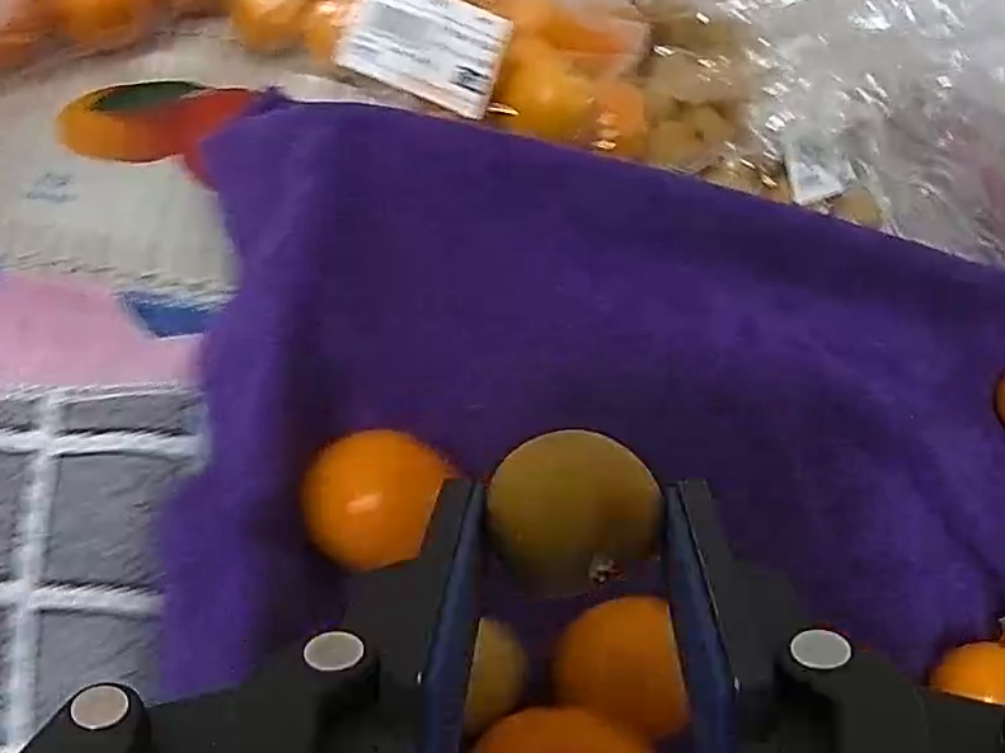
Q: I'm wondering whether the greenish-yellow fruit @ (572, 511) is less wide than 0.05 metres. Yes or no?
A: Yes.
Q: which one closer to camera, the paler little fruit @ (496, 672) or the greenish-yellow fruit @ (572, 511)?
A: greenish-yellow fruit
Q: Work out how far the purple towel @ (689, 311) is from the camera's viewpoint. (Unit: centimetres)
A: 25.4
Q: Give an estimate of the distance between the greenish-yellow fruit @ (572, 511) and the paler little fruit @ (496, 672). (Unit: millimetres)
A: 61
